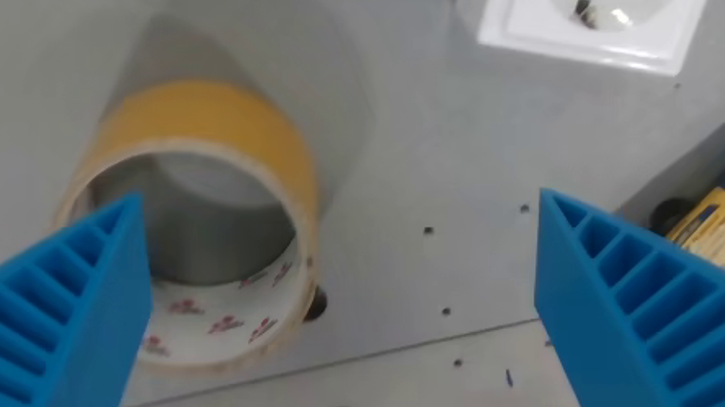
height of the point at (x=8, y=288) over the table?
8.7 inches.
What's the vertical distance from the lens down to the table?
12.7 inches.
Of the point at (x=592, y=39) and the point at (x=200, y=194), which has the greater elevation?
The point at (x=592, y=39).
